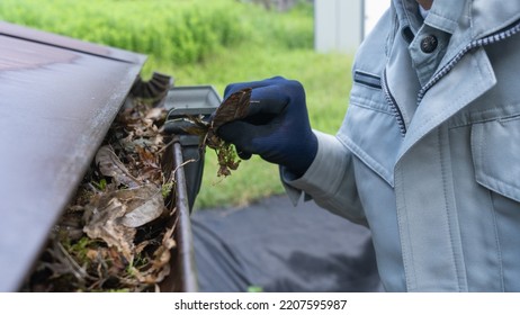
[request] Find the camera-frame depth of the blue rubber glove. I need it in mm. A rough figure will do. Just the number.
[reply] 1207
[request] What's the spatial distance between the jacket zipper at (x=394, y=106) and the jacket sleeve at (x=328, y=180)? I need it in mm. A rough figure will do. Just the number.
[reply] 210
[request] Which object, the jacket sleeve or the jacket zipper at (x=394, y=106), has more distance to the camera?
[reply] jacket sleeve
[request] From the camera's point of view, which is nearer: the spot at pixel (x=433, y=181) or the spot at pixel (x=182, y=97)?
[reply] spot at pixel (x=433, y=181)
